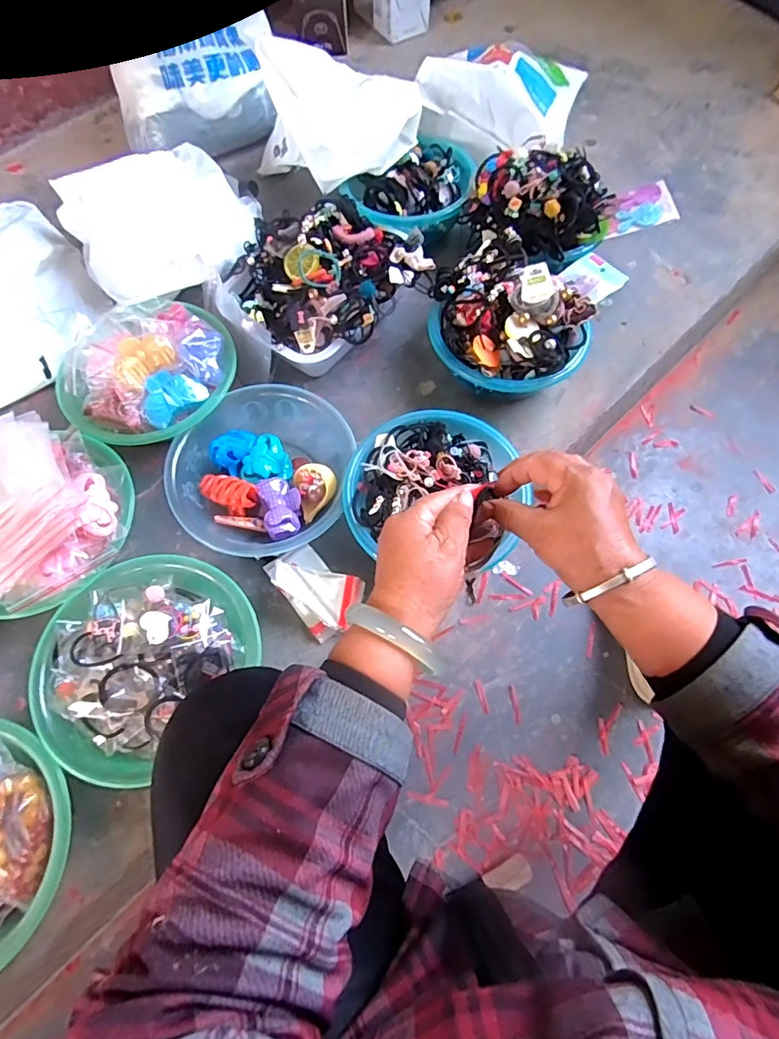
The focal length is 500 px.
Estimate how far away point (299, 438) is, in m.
0.63
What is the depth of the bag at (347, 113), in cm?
80.5
